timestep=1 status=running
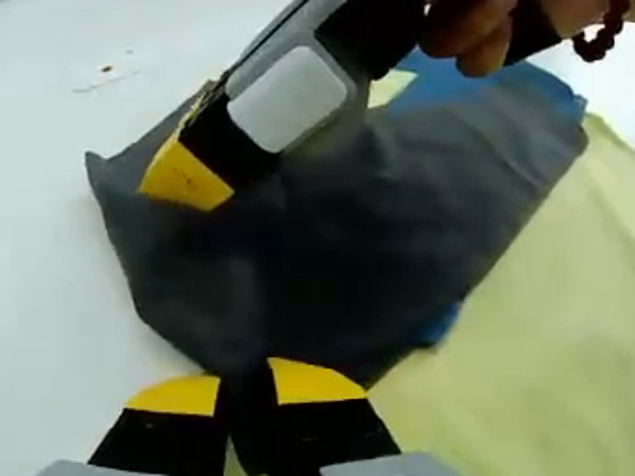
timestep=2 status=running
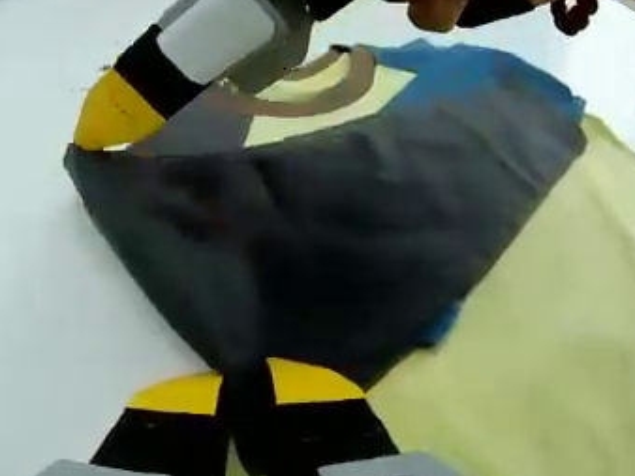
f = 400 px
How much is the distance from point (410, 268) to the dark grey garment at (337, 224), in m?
0.034
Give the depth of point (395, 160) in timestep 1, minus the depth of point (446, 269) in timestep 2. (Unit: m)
0.041
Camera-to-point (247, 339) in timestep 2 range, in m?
0.119
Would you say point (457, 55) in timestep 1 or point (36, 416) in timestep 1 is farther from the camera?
point (457, 55) in timestep 1
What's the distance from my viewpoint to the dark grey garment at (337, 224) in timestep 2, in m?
0.160
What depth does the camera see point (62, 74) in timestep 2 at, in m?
0.256
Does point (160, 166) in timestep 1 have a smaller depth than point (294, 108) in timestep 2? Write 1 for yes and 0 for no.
1
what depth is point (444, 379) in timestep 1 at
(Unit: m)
0.129
